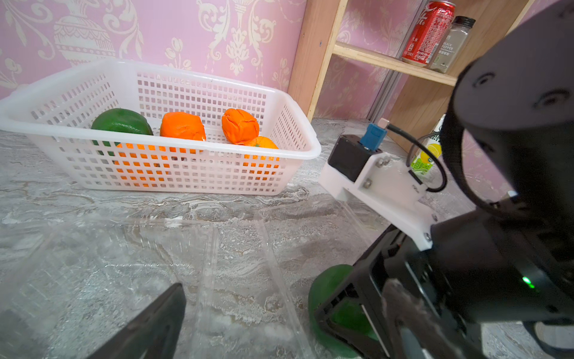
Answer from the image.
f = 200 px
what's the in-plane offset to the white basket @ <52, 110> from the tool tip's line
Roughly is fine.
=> 27 centimeters to the left and 5 centimeters up
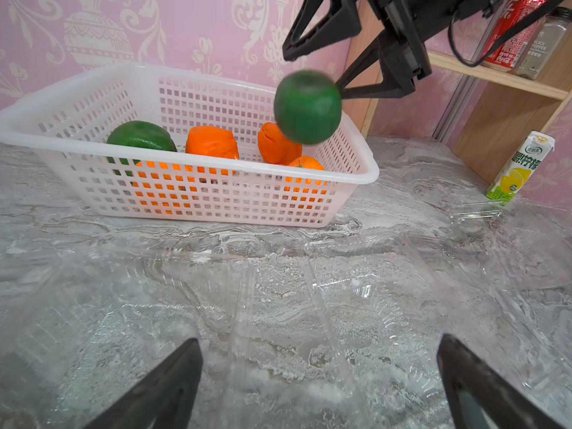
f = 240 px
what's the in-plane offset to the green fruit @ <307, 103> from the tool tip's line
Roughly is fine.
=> 1 centimeter to the left and 7 centimeters up
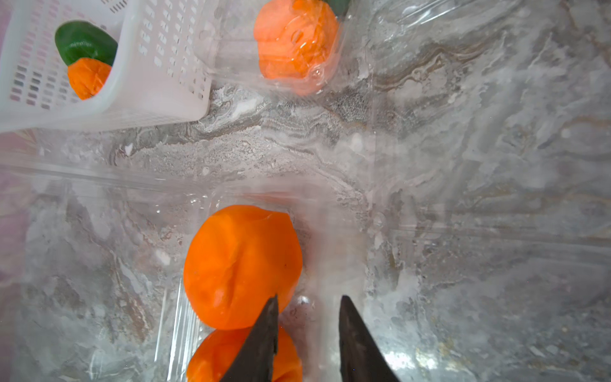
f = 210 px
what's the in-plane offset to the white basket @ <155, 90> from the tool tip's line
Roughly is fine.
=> 13 centimeters to the left and 7 centimeters up
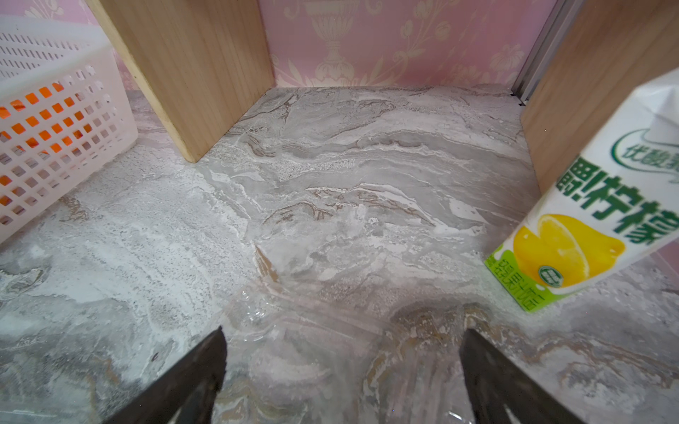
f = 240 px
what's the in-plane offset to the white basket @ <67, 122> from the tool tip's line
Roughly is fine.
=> 26 centimeters to the left and 6 centimeters up
